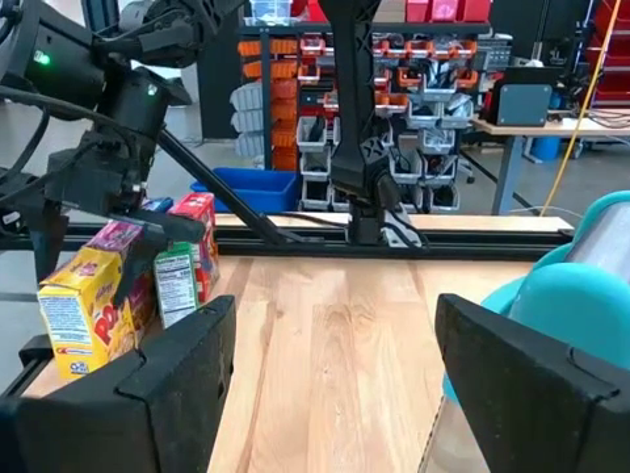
The TCP must translate sideways to align with the yellow box at <95, 335>, by 19 cm to the left.
In the end effector frame, the vertical misalignment between the approach axis and the yellow box at <95, 335> is 16 cm down.
The remaining forward travel before the fingers are even with the yellow box at <95, 335> is 22 cm.
